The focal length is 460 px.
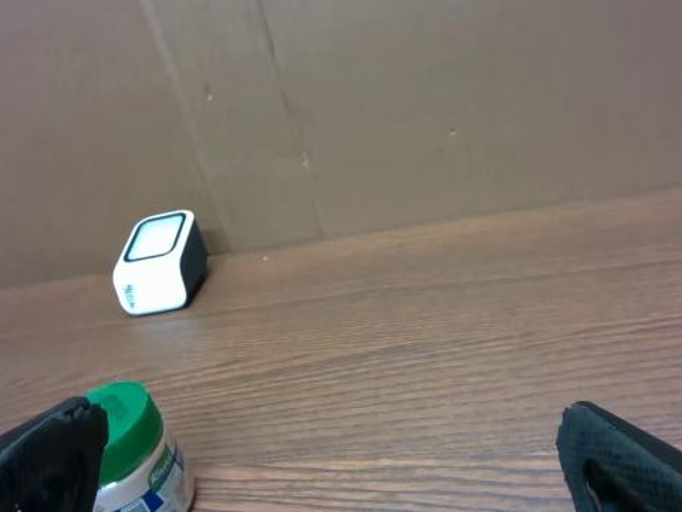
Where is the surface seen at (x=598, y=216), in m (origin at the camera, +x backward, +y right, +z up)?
(-0.531, 0.299, 0.045)

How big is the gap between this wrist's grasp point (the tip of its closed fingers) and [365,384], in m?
0.288

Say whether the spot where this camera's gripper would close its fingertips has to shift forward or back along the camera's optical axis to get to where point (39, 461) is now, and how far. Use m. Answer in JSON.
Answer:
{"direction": "back", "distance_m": 0.023}

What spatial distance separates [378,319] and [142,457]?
247 millimetres

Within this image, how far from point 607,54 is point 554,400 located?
0.395m

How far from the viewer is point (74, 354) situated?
0.529 metres

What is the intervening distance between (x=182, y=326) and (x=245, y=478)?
251mm

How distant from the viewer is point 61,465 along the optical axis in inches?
3.05

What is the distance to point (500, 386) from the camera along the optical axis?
33.9 cm

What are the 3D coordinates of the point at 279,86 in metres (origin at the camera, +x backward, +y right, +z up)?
(-0.574, -0.077, 0.212)

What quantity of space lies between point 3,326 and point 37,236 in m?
0.171

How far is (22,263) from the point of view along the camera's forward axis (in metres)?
0.792

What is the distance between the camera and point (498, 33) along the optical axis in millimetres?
506

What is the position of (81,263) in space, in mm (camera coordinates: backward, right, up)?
(-767, -434, -13)

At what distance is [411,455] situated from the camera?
0.997ft

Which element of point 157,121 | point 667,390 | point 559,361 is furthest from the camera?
point 157,121

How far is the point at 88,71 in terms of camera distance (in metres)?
0.606

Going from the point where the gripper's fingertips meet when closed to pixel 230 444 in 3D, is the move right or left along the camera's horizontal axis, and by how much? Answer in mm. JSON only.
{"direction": "left", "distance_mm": 84}

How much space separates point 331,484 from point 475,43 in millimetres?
470

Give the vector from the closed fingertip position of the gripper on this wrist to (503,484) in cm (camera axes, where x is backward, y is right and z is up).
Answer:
(-17.6, 9.6, -10.0)

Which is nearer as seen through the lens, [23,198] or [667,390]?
[667,390]

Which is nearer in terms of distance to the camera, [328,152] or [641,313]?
[641,313]

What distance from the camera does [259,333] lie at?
47.8 centimetres

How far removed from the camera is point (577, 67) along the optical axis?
0.509 meters

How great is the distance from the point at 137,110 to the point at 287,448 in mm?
503

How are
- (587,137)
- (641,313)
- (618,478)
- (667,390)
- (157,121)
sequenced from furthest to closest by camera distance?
(157,121), (587,137), (641,313), (667,390), (618,478)

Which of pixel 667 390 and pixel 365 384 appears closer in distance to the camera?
pixel 667 390
